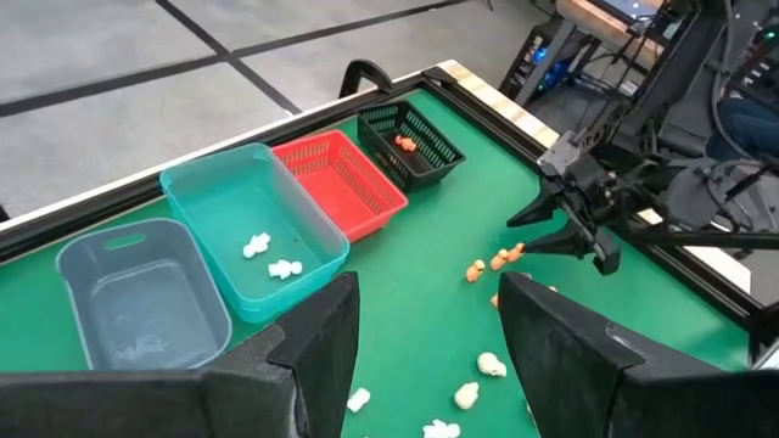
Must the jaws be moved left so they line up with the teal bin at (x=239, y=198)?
yes
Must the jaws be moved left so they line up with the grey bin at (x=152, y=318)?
yes
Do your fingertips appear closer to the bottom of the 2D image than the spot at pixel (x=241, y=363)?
No.
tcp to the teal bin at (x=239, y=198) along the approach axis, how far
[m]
Still 0.372 metres.
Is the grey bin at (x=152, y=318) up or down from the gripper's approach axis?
Move down.
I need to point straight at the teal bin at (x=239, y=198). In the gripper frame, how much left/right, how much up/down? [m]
Shift 0.203 metres left and 0.083 metres down.
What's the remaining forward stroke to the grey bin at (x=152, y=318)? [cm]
22.2 centimetres ahead.
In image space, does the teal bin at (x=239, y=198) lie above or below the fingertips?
In the picture, the teal bin at (x=239, y=198) is above the fingertips.
